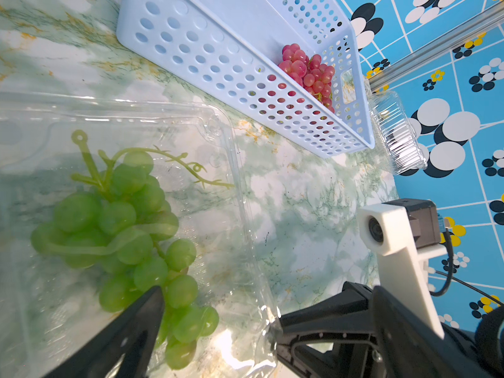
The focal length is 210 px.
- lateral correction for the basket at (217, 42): Left
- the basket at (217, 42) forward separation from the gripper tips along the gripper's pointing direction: 13.6 centimetres
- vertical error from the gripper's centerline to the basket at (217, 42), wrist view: Up by 10.2 centimetres
